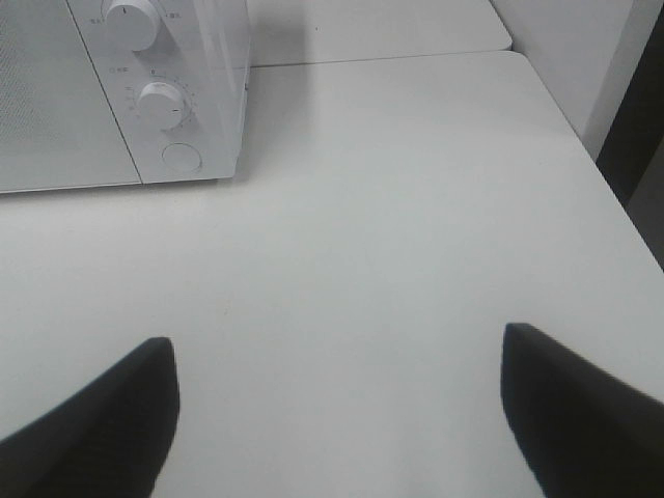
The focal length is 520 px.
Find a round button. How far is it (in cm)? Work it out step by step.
Pixel: (181, 156)
Edge pixels: (163, 157), (200, 157)
Size in the image = 200 − 163 = 37 px
True size ≈ 3.5 cm
Depth = focal length × true size ÷ size in the image = 520 × 3.5 ÷ 37 = 49.2 cm
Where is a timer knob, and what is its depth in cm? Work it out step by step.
Pixel: (162, 104)
Edge pixels: (150, 121), (175, 87)
Size in the image = √((175 − 150)² + (121 − 87)²) = 42 px
True size ≈ 3.7 cm
Depth = focal length × true size ÷ size in the image = 520 × 3.7 ÷ 42 = 45.8 cm
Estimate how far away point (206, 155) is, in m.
0.497
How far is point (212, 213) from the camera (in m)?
0.509
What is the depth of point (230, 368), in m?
0.392
